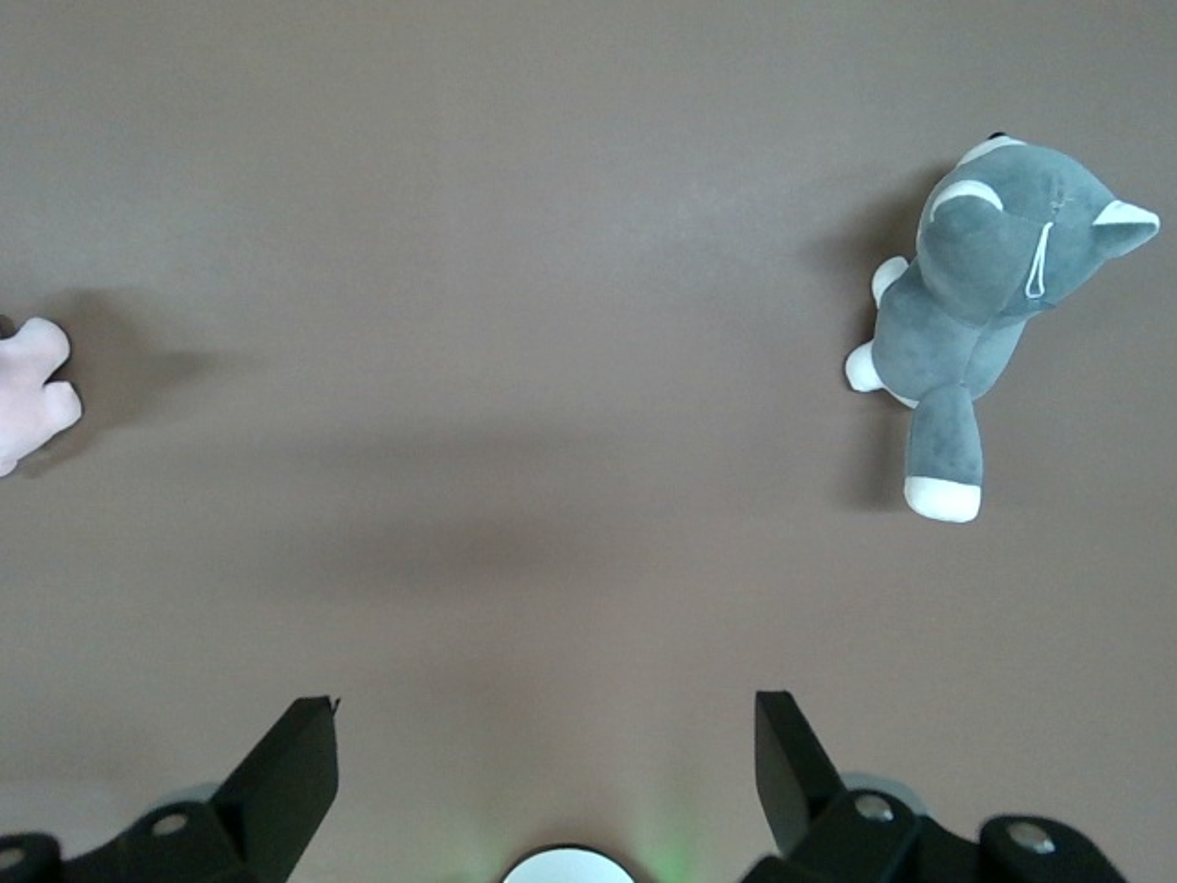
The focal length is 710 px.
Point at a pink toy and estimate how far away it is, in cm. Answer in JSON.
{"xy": [39, 409], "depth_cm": 58.8}
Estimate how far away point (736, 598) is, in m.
0.646
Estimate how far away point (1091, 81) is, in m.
0.559
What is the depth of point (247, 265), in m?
0.599
